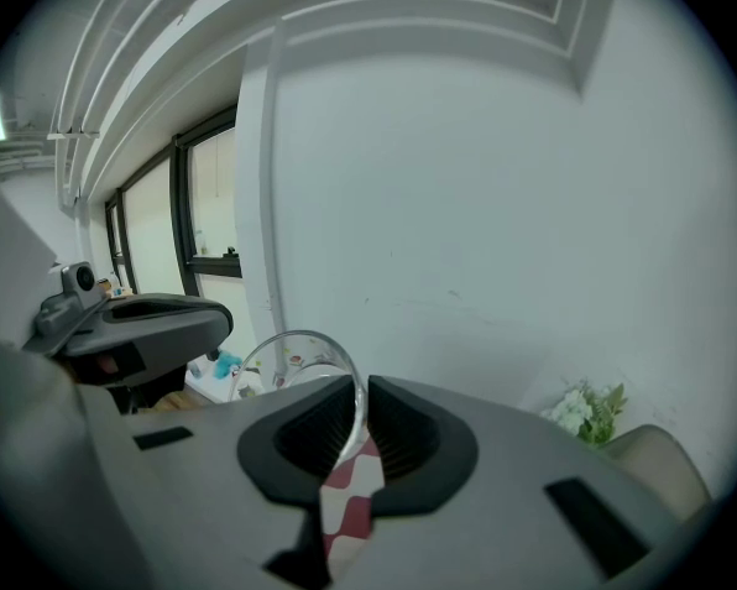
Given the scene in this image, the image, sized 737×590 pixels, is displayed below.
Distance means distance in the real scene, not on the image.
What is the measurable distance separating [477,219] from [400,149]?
0.799ft

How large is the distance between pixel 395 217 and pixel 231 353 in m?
1.32

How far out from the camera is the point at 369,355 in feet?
1.90

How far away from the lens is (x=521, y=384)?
20.40 inches

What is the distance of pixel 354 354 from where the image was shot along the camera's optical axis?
587 millimetres

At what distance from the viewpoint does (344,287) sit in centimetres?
50.8

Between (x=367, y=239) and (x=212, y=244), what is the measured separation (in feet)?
2.96

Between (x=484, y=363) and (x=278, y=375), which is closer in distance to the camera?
(x=278, y=375)

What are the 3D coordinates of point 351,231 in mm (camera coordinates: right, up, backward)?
(-42, 158, -447)

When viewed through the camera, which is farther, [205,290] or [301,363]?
[205,290]

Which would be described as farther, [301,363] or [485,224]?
[485,224]

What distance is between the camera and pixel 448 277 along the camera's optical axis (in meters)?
0.45

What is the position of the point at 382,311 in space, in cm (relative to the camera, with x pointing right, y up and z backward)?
(4.0, -4.5, -51.4)

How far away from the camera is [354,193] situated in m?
0.41

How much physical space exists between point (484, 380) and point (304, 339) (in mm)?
647

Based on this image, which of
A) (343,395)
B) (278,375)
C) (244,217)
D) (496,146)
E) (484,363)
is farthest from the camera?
(484,363)

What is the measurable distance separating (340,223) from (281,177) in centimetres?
21.2

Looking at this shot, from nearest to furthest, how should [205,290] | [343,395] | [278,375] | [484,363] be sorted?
[343,395] → [278,375] → [484,363] → [205,290]

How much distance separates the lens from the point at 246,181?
388mm

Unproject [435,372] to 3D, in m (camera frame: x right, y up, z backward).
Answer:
(0.215, -0.250, -0.557)

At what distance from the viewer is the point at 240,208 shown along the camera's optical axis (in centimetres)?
41.9

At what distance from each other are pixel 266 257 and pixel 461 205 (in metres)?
0.52

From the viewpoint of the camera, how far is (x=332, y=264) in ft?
1.60
